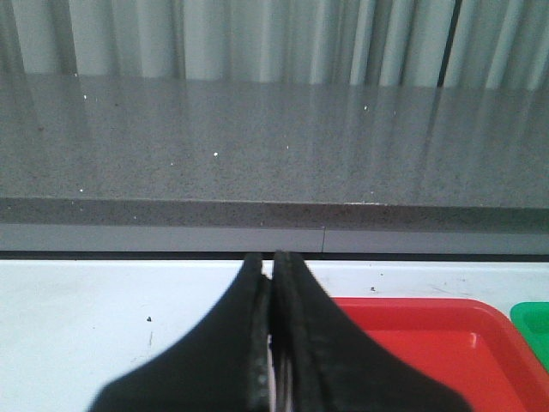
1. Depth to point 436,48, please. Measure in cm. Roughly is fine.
110 cm
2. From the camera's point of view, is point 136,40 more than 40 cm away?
Yes
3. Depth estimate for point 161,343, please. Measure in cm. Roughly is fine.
46 cm
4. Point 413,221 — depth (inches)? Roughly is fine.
23 in
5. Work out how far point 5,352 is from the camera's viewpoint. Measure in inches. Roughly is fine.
18 in
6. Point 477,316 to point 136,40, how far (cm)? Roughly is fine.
99 cm
